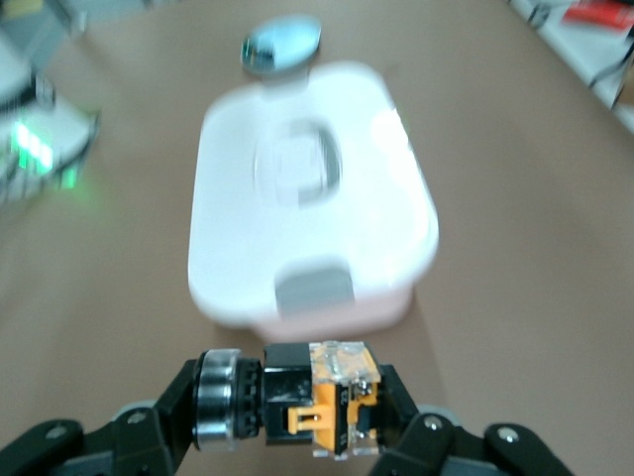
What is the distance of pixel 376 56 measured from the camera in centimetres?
80.0

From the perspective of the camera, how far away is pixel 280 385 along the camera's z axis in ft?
0.43

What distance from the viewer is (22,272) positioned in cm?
62.9

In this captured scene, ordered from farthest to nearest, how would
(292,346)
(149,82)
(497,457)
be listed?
(149,82) > (292,346) > (497,457)

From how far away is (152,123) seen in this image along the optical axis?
32.07 inches

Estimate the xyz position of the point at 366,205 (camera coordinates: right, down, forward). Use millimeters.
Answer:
(45, -32, 369)

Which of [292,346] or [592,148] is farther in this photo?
[592,148]

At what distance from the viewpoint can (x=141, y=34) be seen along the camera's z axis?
110.6 cm

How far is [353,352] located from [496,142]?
550mm

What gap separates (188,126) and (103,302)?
0.40 meters

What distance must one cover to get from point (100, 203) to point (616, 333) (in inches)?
31.03

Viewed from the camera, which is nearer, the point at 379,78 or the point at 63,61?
the point at 379,78

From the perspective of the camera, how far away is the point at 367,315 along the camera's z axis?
43.6 cm

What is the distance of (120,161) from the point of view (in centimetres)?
75.7

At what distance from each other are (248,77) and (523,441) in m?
0.88

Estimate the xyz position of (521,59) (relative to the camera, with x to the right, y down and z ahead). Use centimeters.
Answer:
(37.3, -33.2, 70.1)

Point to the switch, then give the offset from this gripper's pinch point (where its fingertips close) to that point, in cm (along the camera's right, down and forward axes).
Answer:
[323, 397], offset (1.2, -0.6, -3.4)

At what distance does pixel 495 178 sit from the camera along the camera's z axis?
551 millimetres

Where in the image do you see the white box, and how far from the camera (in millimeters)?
(306, 217), 376 millimeters
